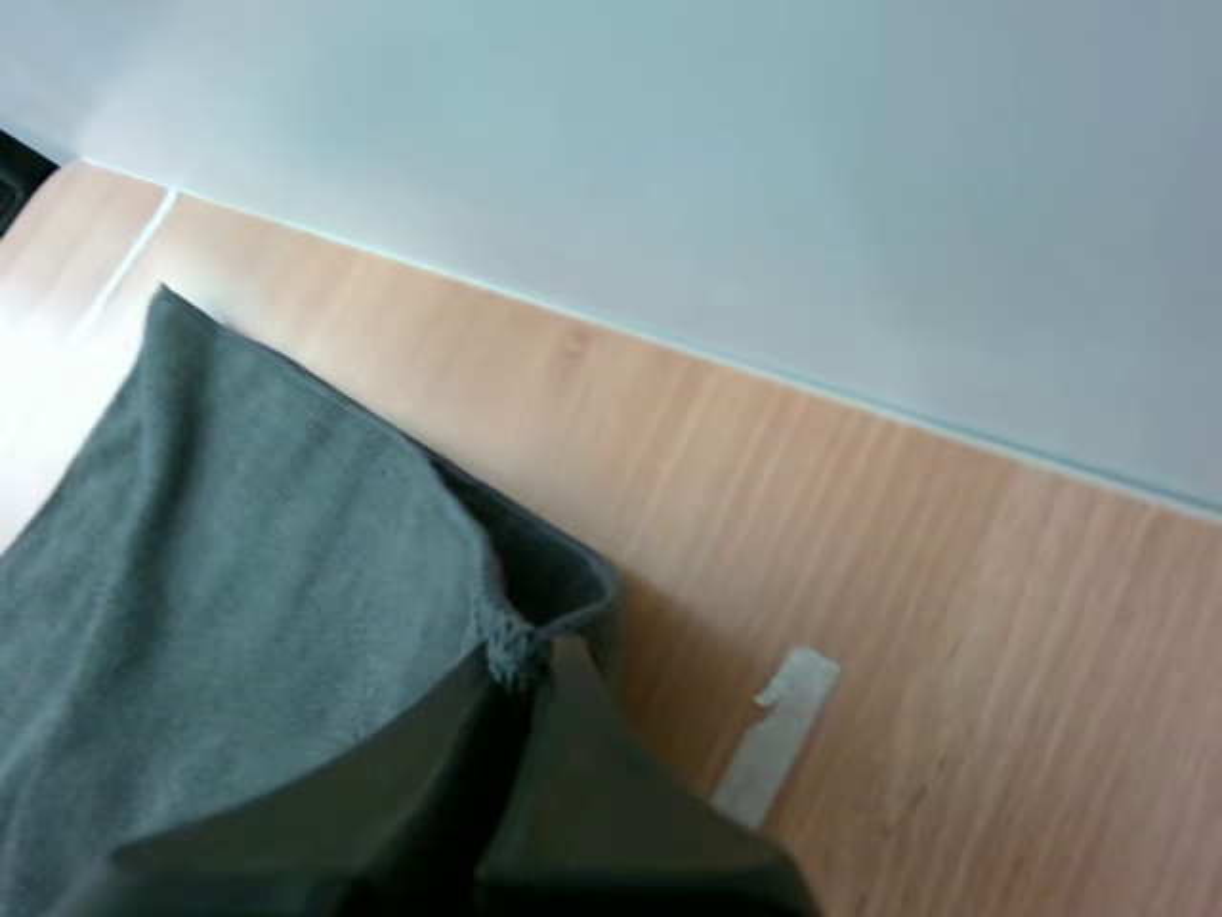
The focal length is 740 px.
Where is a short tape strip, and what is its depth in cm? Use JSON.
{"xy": [774, 751], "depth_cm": 17.4}
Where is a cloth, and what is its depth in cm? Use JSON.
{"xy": [231, 554], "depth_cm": 27.1}
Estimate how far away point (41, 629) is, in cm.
30.7
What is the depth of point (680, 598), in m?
0.201
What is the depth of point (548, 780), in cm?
6.8
